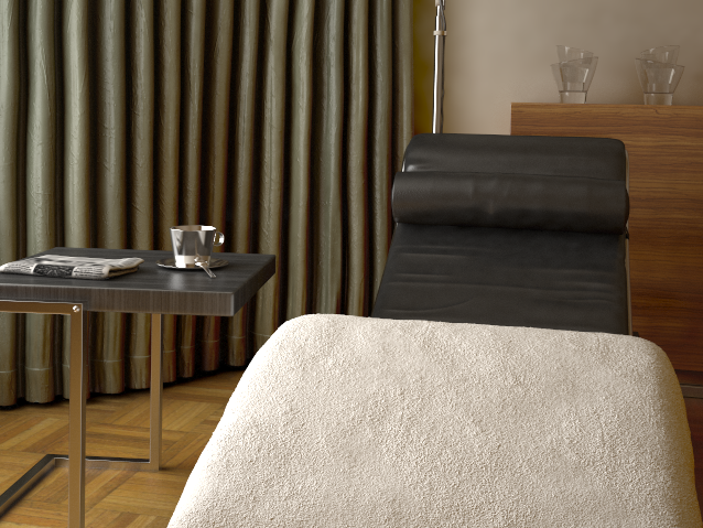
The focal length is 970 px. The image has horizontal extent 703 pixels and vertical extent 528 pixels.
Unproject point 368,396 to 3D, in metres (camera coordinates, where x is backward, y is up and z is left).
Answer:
(-1.34, -0.18, -0.02)

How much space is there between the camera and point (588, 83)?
10.2 feet

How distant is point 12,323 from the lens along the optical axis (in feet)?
8.94

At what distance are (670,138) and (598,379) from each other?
181 centimetres

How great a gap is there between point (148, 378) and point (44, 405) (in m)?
0.30

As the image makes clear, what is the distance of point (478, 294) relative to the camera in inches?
88.5

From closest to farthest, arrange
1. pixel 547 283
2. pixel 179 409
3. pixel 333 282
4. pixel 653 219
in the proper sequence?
pixel 547 283 < pixel 179 409 < pixel 653 219 < pixel 333 282

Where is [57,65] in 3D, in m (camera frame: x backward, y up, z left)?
(-2.74, 0.57, 0.84)

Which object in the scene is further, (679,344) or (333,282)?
(333,282)

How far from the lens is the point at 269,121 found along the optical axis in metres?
3.13

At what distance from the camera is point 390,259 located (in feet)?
7.84

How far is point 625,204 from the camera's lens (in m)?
2.28

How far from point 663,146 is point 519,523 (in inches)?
82.2

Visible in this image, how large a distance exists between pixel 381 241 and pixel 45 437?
1.28 metres

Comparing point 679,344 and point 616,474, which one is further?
point 679,344

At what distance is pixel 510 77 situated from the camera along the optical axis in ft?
11.4

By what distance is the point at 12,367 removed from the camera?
2.73m

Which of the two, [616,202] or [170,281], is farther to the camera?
[616,202]

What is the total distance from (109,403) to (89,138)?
0.76 m

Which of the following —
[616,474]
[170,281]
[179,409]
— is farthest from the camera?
[179,409]

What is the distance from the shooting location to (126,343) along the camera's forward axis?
2942mm

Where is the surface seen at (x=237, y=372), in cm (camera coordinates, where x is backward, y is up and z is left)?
(-323, -35, 37)

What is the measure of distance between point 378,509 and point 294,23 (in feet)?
7.37
